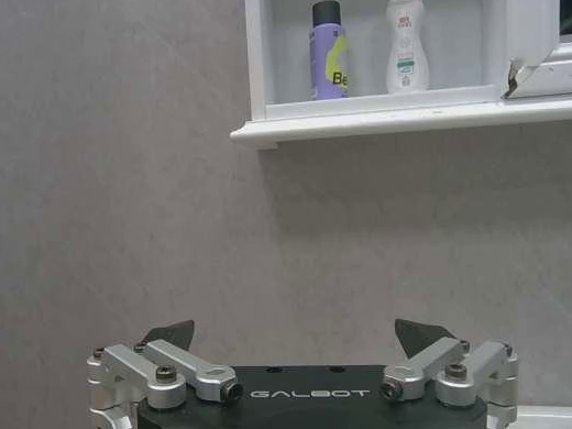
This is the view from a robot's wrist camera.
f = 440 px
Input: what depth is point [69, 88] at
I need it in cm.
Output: 62.5cm
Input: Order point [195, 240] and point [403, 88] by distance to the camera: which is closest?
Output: Point [403, 88]
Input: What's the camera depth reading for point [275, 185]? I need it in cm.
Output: 59.1cm
